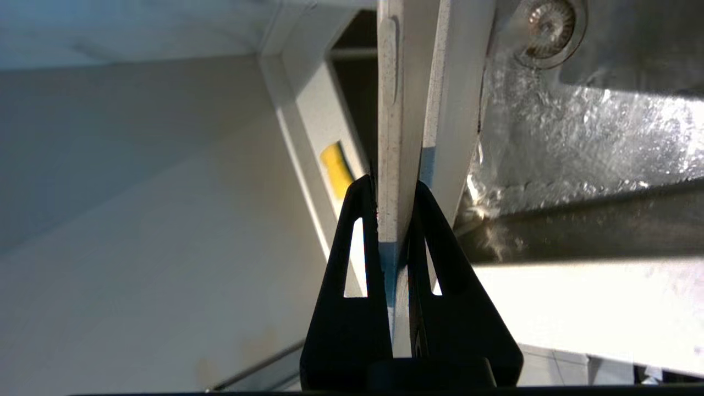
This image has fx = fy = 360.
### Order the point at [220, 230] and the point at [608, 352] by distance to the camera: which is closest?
The closer one is the point at [608, 352].

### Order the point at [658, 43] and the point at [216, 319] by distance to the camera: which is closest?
The closer one is the point at [658, 43].

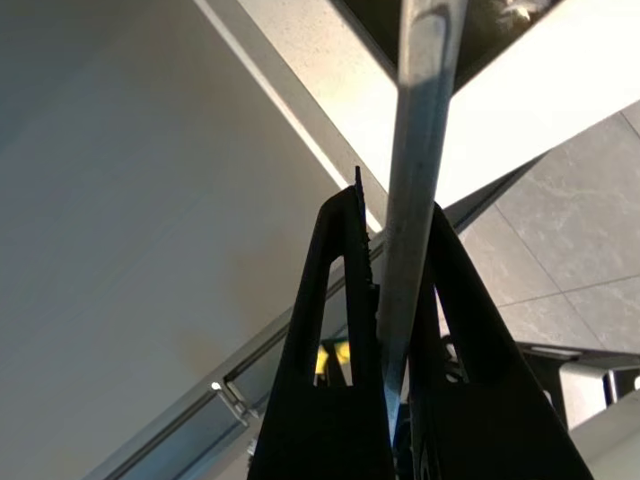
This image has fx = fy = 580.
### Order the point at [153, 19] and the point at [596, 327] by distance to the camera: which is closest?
The closer one is the point at [153, 19].

